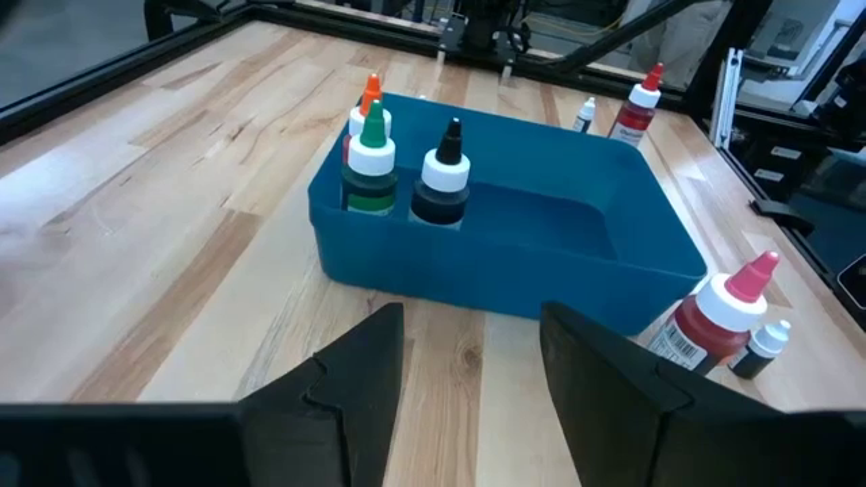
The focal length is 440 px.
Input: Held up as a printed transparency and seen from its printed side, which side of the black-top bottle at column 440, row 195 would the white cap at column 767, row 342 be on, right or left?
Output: Right
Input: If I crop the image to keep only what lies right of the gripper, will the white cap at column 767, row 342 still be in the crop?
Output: Yes
